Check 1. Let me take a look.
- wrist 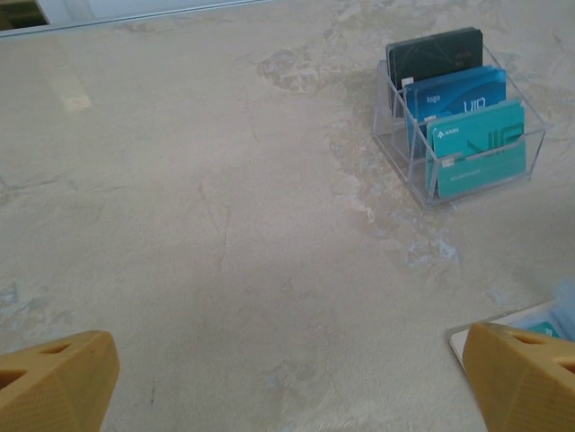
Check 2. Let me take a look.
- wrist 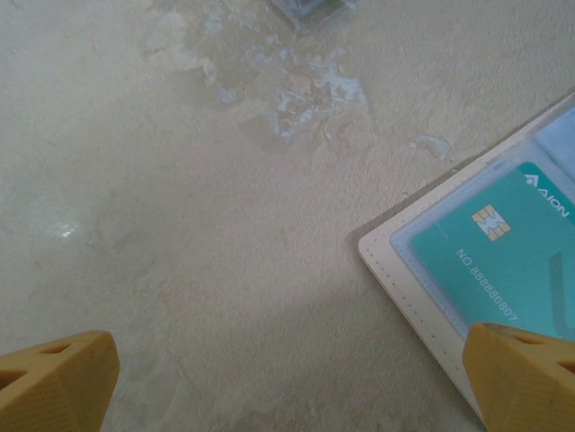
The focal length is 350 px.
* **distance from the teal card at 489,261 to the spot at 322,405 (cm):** 8
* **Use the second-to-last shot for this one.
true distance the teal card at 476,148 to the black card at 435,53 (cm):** 9
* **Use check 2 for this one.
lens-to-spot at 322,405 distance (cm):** 12
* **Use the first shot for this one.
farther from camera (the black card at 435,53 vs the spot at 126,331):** black card at 435,53
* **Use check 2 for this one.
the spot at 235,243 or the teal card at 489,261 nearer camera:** teal card at 489,261
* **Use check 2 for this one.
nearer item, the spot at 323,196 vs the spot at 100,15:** spot at 323,196
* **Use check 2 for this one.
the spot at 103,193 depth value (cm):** 15
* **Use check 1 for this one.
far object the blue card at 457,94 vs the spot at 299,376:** blue card at 457,94
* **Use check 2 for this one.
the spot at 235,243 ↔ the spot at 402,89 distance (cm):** 9
